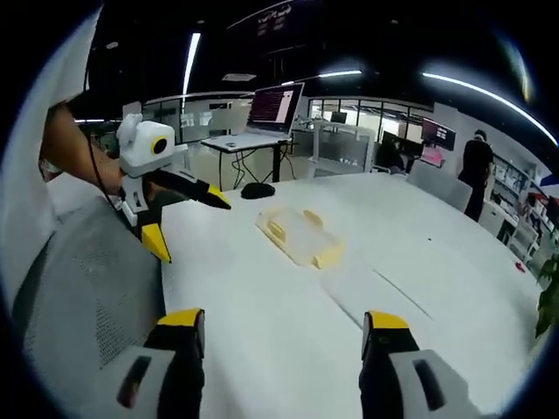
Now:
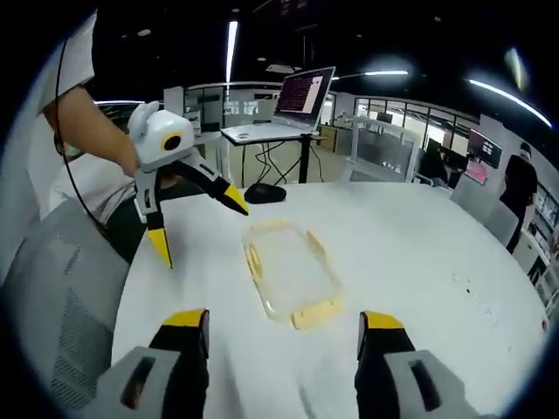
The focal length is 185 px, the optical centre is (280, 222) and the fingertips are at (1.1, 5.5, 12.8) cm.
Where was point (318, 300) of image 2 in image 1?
[328, 249]
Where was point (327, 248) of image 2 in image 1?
[320, 221]
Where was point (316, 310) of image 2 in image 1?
[329, 253]
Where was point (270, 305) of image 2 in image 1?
[294, 258]
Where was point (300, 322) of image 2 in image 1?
[321, 263]
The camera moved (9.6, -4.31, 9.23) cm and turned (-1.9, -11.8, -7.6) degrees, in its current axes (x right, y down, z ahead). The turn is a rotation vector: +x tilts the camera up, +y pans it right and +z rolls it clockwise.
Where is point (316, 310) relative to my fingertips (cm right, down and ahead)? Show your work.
Match in image 1: (329, 253)
Lens distortion: too large to triangulate
Depth by eye ~ 19.9 cm
Right of the camera ~ 4.3 cm
Down from the camera ~ 10.4 cm
Offset = (right, down, depth) - fingertips = (4.3, 10.4, 19.9) - (1.1, 5.5, 12.8) = (3.2, 4.9, 7.1) cm
Between the fingers? no
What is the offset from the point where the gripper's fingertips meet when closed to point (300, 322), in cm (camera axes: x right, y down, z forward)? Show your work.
Match in image 1: (321, 263)
Lens distortion: significant, but it mostly cancels in the depth
Without the rotation = (321, 263) rotated by (1.9, 11.8, 7.6) degrees = (357, 267)
Disparity in x = 357 - 300 = 57 px
Pixels from centre = 357 - 280 = 77 px
Depth = (focal length * move right - pixels from centre * move ahead) / disparity = (185 * 9.6 - 77 * 9.23) / 57 = (1776 - 710.71) / 57 = 1065.29 / 57 = 18.7 cm
Right of the camera ~ 2.3 cm
Down from the camera ~ 11.3 cm
Offset = (right, down, depth) - fingertips = (2.3, 11.3, 18.7) - (1.1, 5.5, 12.8) = (1.2, 5.8, 5.9) cm
Between the fingers? no
